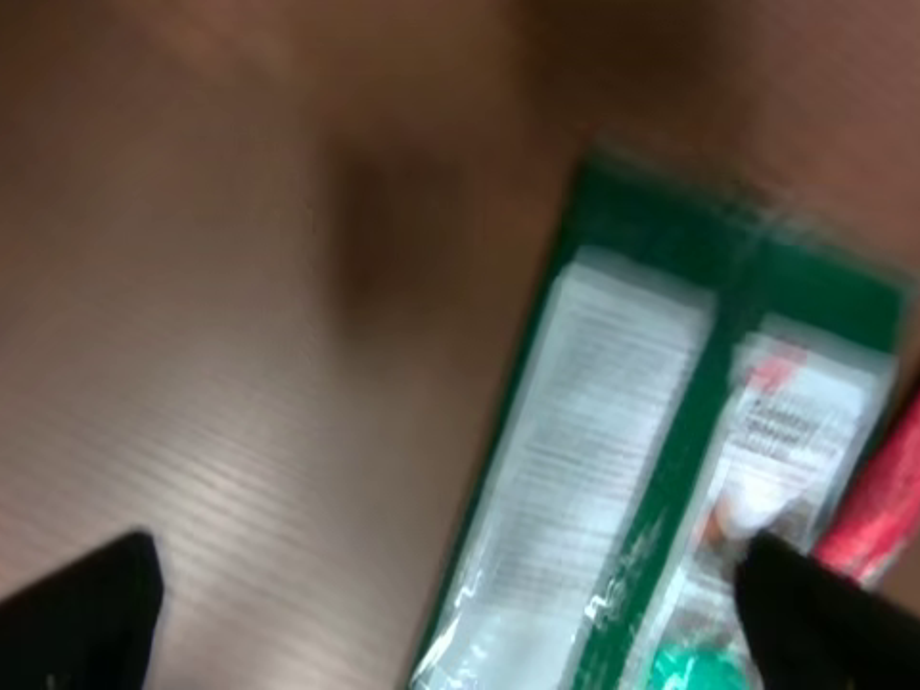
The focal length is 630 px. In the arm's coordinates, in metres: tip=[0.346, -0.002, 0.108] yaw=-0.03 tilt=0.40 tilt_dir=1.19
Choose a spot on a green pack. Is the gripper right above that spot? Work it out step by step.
Green pack: pixel (700, 380)
Where the gripper would land: (391, 415)
Gap right in the image: about 0.104 m
Gap up in the image: about 0.013 m
Image right, in the arm's axes = (cos(yaw), sin(yaw)) = (cos(-0.03), sin(-0.03)) = (1.000, -0.030)
Image up, in the arm's axes = (-sin(yaw), cos(yaw)) = (0.030, 1.000)
Move = gap right * image right + gap up * image up = 0.104 * (1.000, -0.030) + 0.013 * (0.030, 1.000) = (0.104, 0.010) m
Goal = tip + move = (0.346, -0.002) + (0.104, 0.010) = (0.450, 0.008) m
Distance to move = sqrt(0.104^2 + 0.010^2) = 0.104 m
Lined up (within 0.02 m)? 0.104 >= 0.02, so no
